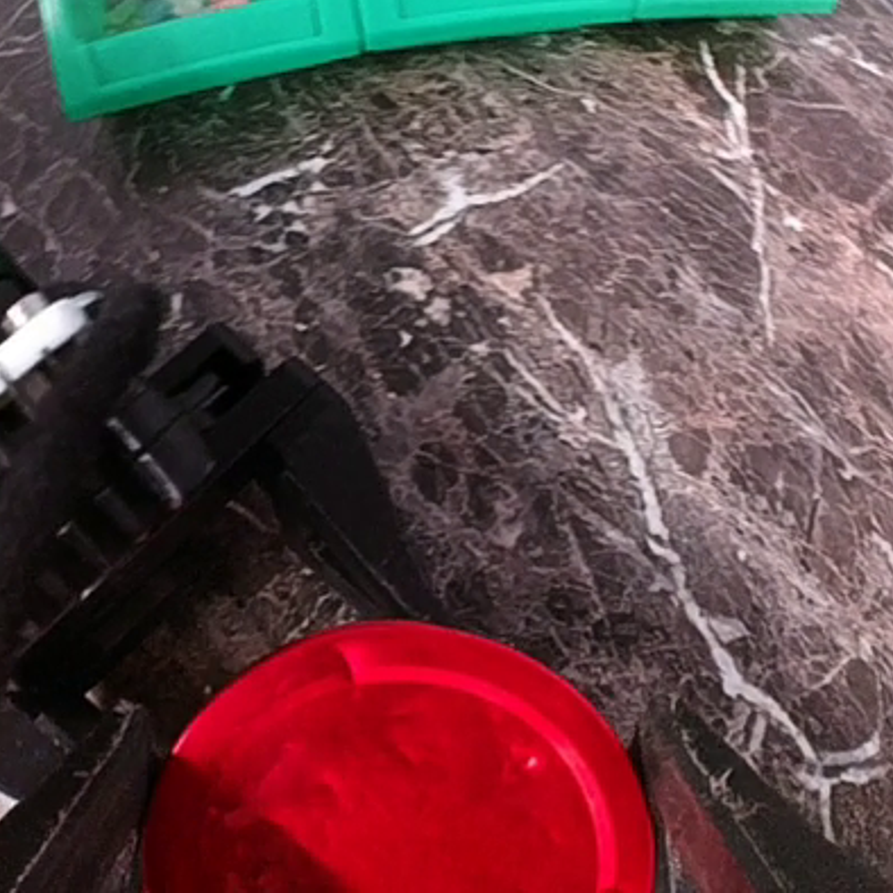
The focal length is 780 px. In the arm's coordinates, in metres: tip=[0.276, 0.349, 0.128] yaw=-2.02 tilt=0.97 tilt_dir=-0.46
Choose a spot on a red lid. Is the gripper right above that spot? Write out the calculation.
Red lid: at (393, 769)
Where the gripper would land: (396, 745)
Offset right in the image: about -0.001 m
Offset up in the image: about -0.003 m
Image right, in the arm's axes = (cos(yaw), sin(yaw)) = (cos(-2.02), sin(-2.02)) = (-0.434, -0.901)
Image up, in the arm's axes = (-sin(yaw), cos(yaw)) = (0.901, -0.434)
Move = offset right * image right + offset up * image up = -0.001 * (-0.434, -0.901) + (-0.003) * (0.901, -0.434) = (-0.002, 0.002) m
Target = tip + move = (0.276, 0.349) + (-0.002, 0.002) = (0.274, 0.351) m
Distance to move = sqrt((-0.002)^2 + 0.002^2) = 0.003 m
Lined up (within 0.02 m)? 0.003 < 0.02, so yes
